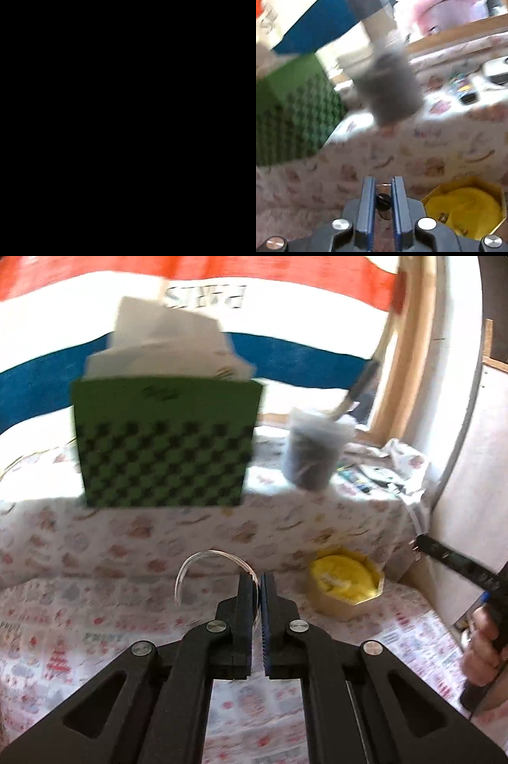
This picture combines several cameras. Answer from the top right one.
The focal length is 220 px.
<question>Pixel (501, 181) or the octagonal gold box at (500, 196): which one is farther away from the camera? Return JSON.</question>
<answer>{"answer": "pixel (501, 181)"}</answer>
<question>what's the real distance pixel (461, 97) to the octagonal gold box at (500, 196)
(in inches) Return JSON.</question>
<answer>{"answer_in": 4.9}</answer>
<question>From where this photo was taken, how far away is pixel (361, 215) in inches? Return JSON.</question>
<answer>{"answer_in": 3.3}</answer>
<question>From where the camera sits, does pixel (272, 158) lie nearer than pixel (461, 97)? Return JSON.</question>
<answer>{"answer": false}</answer>
